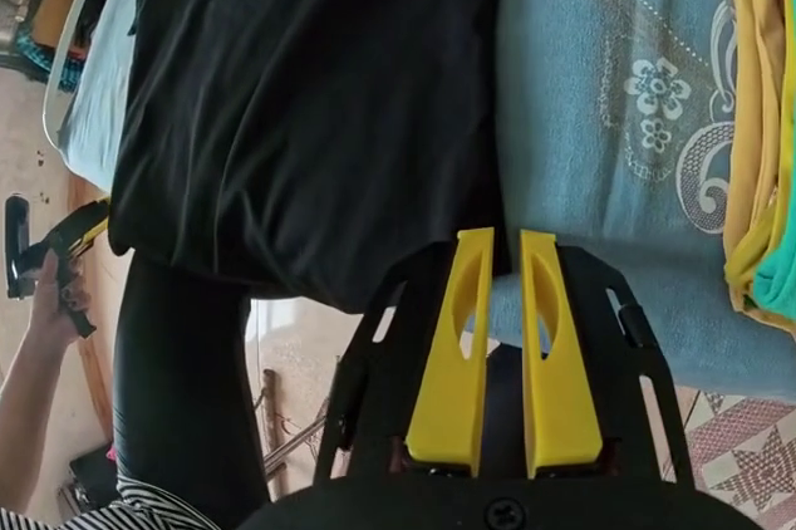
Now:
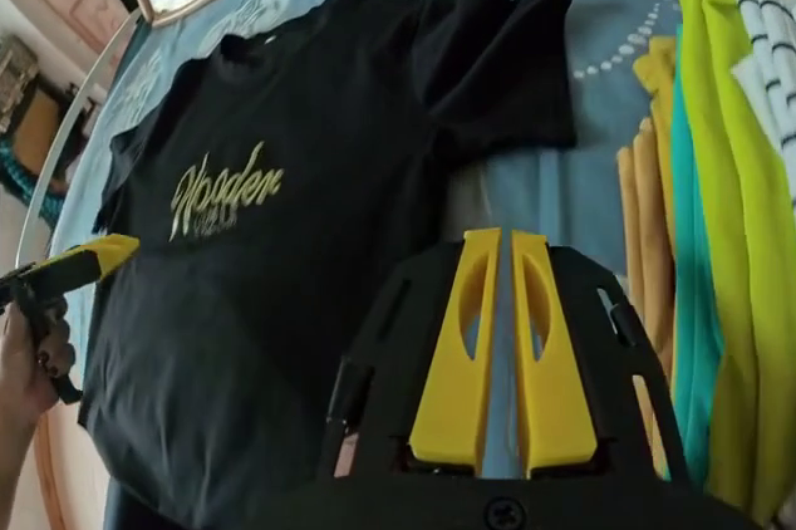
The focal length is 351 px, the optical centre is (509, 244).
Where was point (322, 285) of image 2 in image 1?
out of view
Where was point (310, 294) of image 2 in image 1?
out of view
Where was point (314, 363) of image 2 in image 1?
[371, 35]
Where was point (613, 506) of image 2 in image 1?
on the gripper
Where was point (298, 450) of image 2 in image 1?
[337, 134]
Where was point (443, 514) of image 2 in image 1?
on the gripper
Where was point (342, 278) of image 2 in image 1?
out of view
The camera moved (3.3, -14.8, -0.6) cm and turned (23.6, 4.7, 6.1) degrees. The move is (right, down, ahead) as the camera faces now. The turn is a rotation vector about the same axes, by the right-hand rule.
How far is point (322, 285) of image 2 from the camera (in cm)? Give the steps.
Match in image 1: out of view, so can't triangulate
Estimated depth ~ 29.8 cm
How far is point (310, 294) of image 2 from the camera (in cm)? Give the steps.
Match in image 1: out of view, so can't triangulate
Estimated depth ~ 29.6 cm
